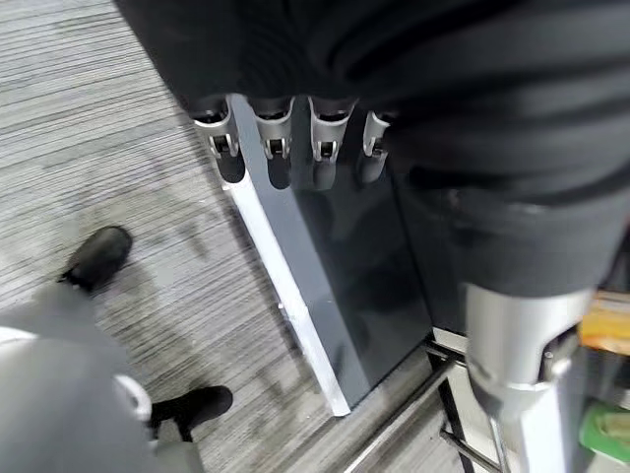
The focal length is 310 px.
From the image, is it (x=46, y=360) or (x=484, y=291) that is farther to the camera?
(x=46, y=360)

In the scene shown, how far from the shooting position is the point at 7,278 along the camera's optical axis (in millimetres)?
479

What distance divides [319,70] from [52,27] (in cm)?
66.9

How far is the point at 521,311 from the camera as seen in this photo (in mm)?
64

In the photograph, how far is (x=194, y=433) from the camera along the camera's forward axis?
2.049 ft

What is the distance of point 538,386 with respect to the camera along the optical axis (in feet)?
0.242

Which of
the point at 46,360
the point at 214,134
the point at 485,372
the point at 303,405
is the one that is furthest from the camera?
the point at 303,405

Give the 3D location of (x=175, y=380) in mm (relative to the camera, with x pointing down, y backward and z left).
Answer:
(245, -598, 282)

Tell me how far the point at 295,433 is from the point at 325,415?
0.264ft

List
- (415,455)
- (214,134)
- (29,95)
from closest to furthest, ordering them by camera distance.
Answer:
(214,134) < (29,95) < (415,455)

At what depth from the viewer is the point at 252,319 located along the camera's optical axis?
0.649 metres

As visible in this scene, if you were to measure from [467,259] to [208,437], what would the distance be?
733 mm

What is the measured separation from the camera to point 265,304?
0.655 m

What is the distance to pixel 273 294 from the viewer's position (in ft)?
2.161

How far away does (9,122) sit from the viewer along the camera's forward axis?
46.5cm

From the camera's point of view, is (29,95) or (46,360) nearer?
(46,360)

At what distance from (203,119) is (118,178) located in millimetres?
522

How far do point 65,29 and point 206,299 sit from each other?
49.5 centimetres

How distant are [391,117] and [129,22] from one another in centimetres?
5.4

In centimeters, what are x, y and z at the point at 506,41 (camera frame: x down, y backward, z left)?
(-2.7, -4.0, -2.4)

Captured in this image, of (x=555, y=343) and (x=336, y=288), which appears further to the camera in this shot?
(x=336, y=288)

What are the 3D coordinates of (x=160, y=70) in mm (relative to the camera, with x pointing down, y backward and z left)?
(-42, -71, 37)

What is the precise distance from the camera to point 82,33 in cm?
48.9
